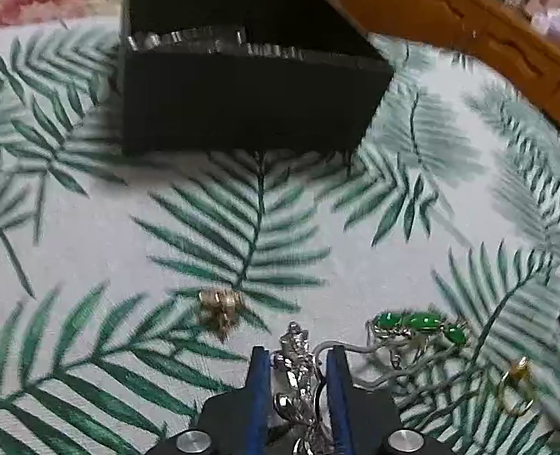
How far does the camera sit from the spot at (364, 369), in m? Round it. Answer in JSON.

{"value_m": 0.15}

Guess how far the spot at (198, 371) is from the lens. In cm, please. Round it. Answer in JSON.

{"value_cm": 13}

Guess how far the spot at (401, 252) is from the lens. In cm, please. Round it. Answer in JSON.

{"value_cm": 19}

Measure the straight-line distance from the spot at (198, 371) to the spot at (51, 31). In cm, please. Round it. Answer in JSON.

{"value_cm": 25}

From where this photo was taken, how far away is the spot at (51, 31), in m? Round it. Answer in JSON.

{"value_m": 0.25}

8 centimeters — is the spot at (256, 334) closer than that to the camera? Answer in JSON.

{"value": false}

